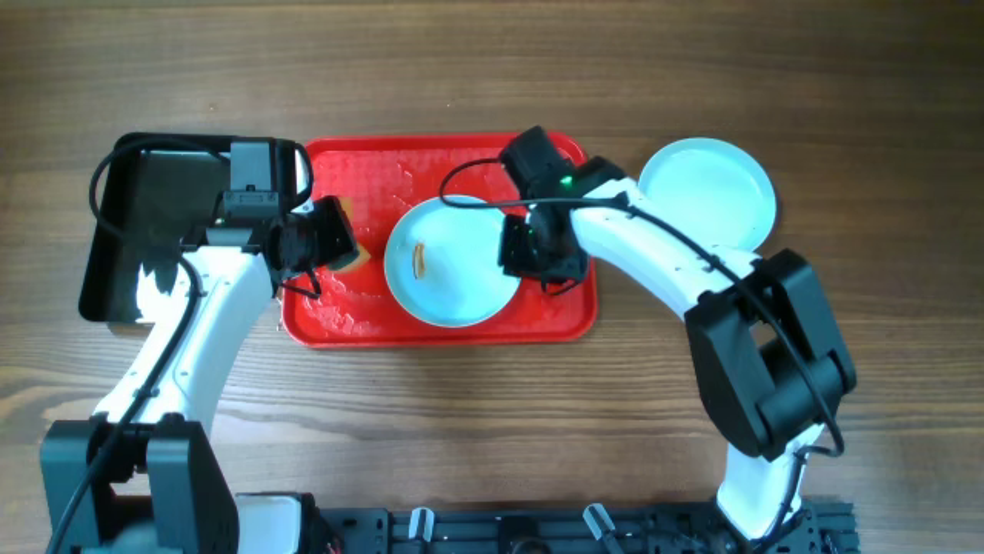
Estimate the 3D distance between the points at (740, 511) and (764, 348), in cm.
22.1
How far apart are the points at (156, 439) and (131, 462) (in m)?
0.057
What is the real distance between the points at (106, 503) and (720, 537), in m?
0.547
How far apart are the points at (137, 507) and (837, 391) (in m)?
0.478
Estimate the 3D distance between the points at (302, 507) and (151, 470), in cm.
29.3
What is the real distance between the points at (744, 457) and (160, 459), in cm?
43.8
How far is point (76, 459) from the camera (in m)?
0.409
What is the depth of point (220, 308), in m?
0.511
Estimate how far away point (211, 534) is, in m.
0.435
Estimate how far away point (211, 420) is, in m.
0.478
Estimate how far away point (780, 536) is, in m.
0.680
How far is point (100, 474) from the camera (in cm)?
45.5
